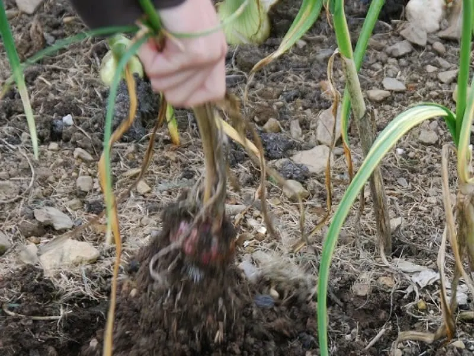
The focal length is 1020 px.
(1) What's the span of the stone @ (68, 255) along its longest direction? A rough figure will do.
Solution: 0.06 m.
